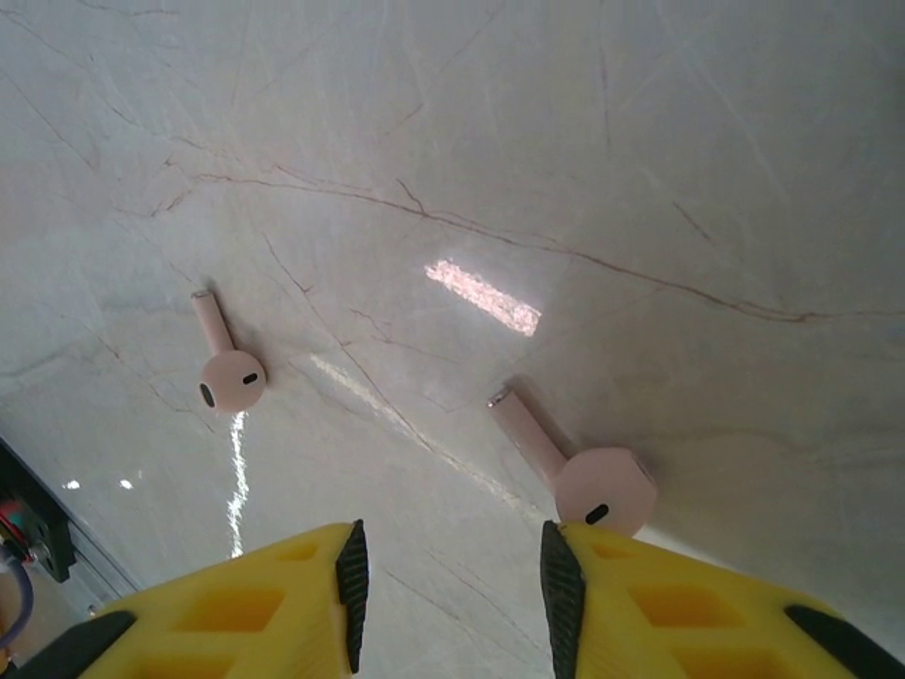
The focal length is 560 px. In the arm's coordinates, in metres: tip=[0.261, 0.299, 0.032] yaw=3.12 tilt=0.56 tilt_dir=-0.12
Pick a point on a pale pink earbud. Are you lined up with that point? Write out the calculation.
Pale pink earbud: pixel (601, 488)
Where the gripper would land: (514, 479)
Gap right in the image ≈ 0.019 m
Gap up in the image ≈ 0.009 m
Image right, in the arm's axes = (cos(yaw), sin(yaw)) = (cos(3.12), sin(3.12)) = (-1.000, 0.022)
Image up, in the arm's axes = (-sin(yaw), cos(yaw)) = (-0.022, -1.000)
Move = gap right × image right + gap up × image up = 0.019 × (-1.000, 0.022) + 0.009 × (-0.022, -1.000) = (-0.019, -0.009) m
Target = tip + move = (0.261, 0.299) + (-0.019, -0.009) = (0.242, 0.290) m
Distance to move = √((-0.019)² + (-0.009)²) = 0.021 m
Lined up (within 0.02 m)? 0.021 ≥ 0.02, so no
